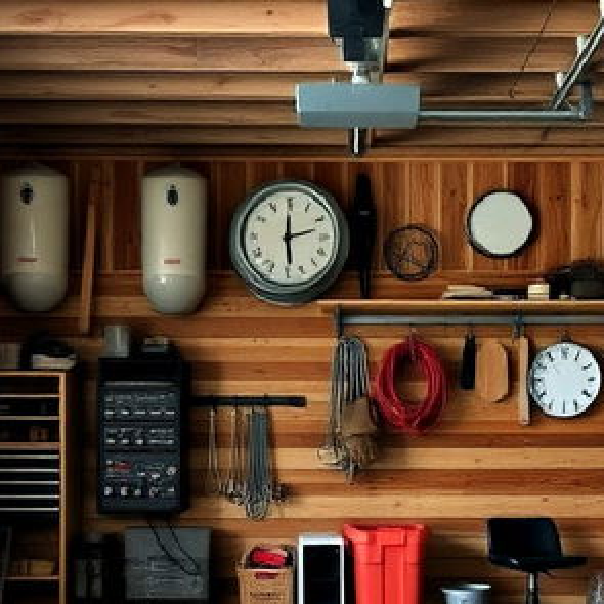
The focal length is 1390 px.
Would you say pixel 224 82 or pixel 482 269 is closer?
pixel 224 82

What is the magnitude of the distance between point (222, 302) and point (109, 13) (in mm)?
3158

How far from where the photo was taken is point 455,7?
6.98m

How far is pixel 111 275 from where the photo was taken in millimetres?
9873

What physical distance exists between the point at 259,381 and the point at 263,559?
4.27ft

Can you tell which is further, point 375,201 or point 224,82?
point 375,201

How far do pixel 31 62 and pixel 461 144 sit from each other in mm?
3202

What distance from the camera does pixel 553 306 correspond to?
9397mm

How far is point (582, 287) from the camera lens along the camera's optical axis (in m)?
9.41

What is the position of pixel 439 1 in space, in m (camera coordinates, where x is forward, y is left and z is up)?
(6.82, -0.66, 1.42)

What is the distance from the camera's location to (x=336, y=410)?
9589mm

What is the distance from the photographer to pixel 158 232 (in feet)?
30.8

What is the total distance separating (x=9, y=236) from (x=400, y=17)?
353 centimetres

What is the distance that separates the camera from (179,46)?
774 cm

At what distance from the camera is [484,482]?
9.67 m

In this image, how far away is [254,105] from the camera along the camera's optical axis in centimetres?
885

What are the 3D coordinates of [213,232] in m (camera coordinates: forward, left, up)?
(9.90, 0.61, 0.48)

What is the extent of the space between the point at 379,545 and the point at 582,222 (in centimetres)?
285

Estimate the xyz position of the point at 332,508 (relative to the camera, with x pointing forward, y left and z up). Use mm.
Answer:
(9645, -214, -1445)

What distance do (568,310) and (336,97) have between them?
360 cm
